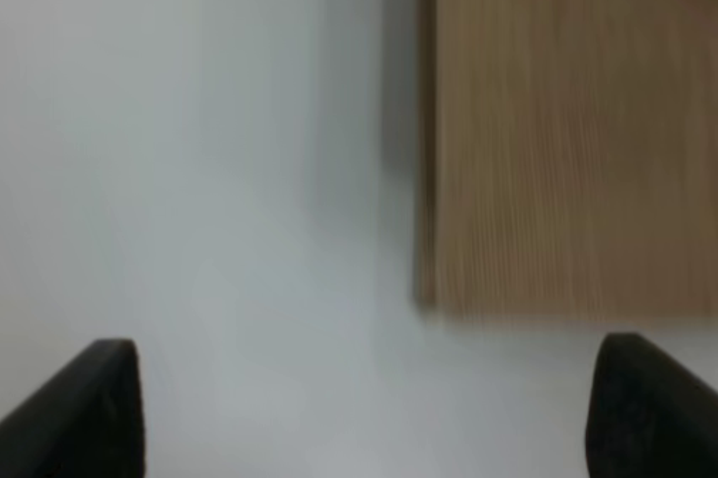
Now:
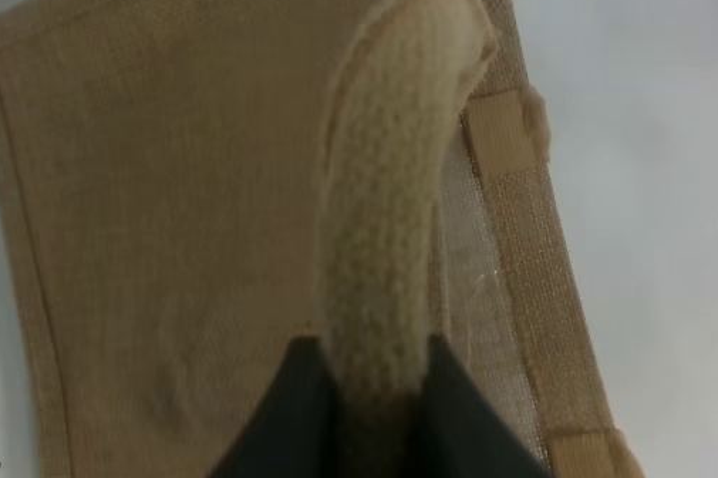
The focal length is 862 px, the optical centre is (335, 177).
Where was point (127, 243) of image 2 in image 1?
out of view
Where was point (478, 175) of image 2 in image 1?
out of view
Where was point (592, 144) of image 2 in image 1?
out of view
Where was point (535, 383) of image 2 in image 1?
out of view
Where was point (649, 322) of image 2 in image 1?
out of view
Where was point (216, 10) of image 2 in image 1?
out of view
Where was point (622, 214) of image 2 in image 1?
out of view
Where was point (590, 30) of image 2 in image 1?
out of view
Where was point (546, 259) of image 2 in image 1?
out of view
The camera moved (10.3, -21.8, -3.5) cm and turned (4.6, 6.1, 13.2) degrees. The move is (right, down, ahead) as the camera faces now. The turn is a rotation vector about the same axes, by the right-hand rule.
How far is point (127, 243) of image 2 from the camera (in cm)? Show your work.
Same point in image 1: out of view, so can't triangulate
Depth by eye ≈ 40.5 cm
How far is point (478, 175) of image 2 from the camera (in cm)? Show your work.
Same point in image 1: out of view, so can't triangulate
Depth by eye ≈ 38.9 cm
